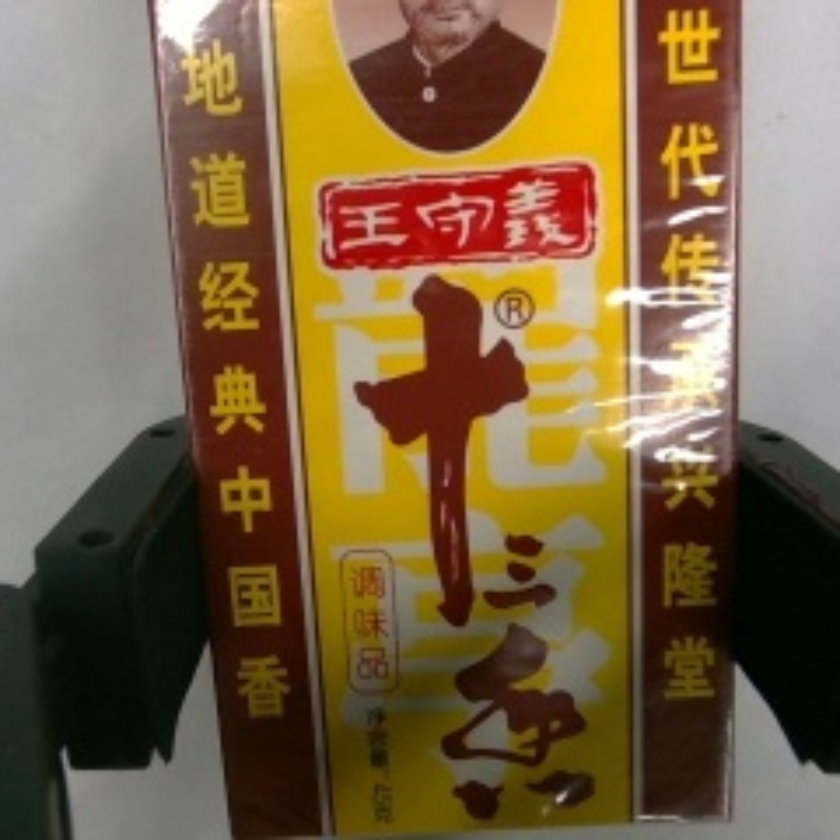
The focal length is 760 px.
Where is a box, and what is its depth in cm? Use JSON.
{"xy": [453, 183], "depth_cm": 7.0}
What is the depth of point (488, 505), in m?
0.073
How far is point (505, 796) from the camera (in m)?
0.077
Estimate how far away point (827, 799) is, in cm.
11.5
